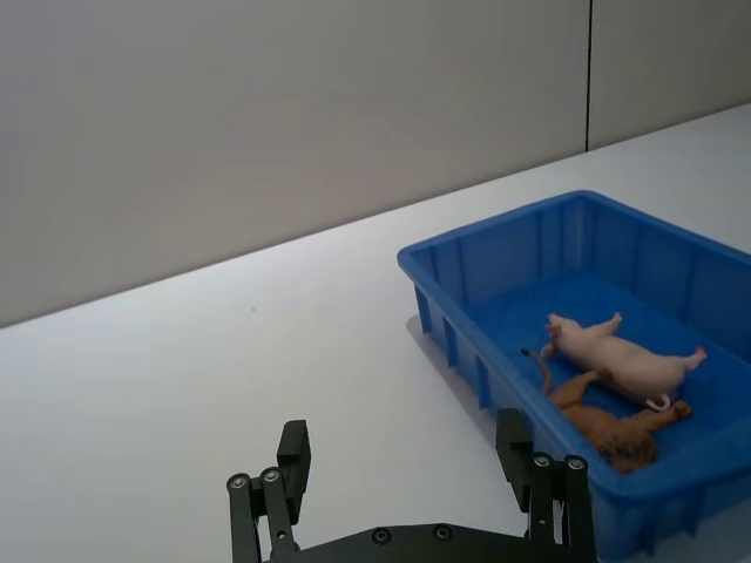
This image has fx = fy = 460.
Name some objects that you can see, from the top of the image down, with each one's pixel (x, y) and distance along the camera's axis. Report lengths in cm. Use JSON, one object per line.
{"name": "blue plastic bin", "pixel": [486, 290], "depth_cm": 38.7}
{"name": "pink pig figurine", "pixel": [650, 379], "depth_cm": 25.8}
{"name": "brown lion figurine", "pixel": [628, 443], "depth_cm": 21.9}

